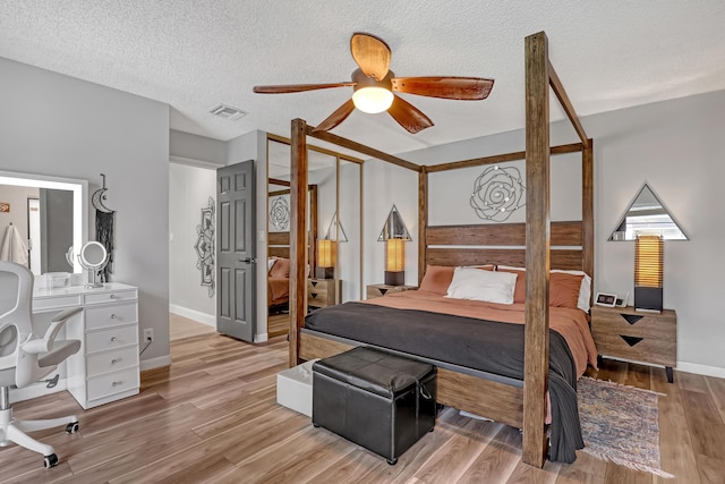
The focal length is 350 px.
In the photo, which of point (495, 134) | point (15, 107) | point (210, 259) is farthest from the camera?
point (210, 259)

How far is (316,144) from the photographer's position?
5.02 meters

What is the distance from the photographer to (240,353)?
3.95 meters

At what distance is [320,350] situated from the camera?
2969 mm

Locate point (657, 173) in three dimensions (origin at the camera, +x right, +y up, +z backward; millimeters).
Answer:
(2869, 661, -3432)

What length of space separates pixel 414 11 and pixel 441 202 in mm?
2944

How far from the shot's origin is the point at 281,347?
13.7 feet

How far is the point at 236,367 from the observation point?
3.47 meters

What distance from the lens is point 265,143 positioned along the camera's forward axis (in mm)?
4430

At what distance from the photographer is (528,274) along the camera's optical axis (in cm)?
194

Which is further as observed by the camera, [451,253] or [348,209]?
[348,209]

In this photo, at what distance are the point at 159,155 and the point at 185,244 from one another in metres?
2.71

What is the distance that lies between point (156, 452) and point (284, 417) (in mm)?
776

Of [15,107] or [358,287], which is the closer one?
[15,107]

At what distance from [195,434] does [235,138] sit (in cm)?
359

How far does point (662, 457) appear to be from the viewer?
6.63 feet

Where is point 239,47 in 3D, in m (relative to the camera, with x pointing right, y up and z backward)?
(-0.87, 1.39, -2.51)

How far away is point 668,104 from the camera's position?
3.38m

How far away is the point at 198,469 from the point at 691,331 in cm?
421

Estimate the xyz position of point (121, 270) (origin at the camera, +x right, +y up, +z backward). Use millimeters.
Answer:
(-2230, -262, -3270)

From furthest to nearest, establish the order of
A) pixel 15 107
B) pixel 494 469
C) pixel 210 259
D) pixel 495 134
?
pixel 210 259, pixel 495 134, pixel 15 107, pixel 494 469

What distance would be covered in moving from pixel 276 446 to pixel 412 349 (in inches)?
41.3
